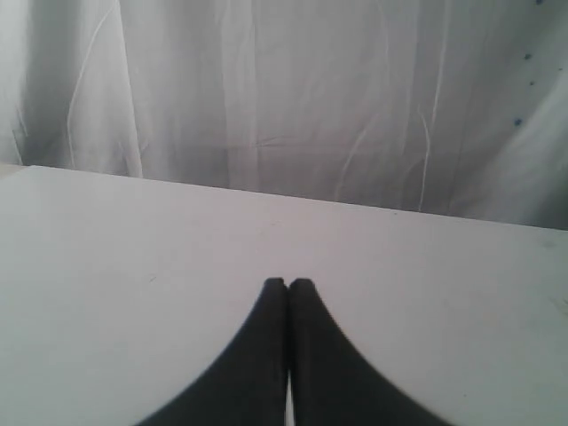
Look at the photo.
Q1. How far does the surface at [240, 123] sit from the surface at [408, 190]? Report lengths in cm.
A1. 33.0

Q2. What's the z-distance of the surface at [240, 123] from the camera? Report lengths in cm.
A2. 80.8

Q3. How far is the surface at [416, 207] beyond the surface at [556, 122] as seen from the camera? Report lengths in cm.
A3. 10.9

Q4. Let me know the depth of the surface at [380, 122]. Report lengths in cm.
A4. 74.9

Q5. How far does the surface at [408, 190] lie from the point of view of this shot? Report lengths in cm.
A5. 78.6

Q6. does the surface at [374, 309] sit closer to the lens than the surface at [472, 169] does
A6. yes

